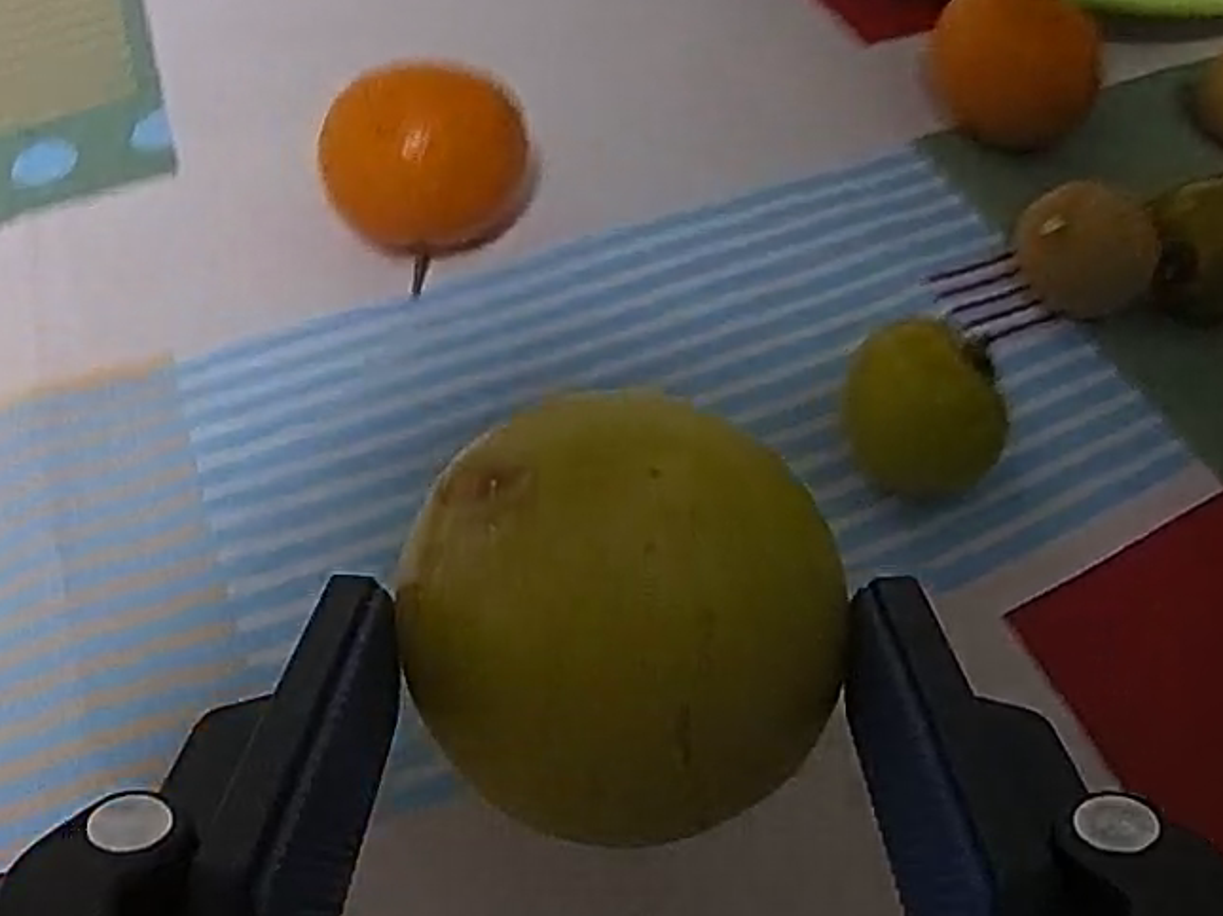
Query: Would the lone orange at x=427, y=150 need a longer hook than the large yellow-green fruit at x=624, y=609 to pull it in to the camera?
Result: yes
Query: Is a rightward move in the image the correct choice for getting from the lone orange at x=427, y=150 to the large yellow-green fruit at x=624, y=609?
Result: yes
Query: If you swept your gaze across the photo from one side edge to the other, which edge, right or left, should you start from to reach the lone orange at x=427, y=150 as late as possible?
Result: right
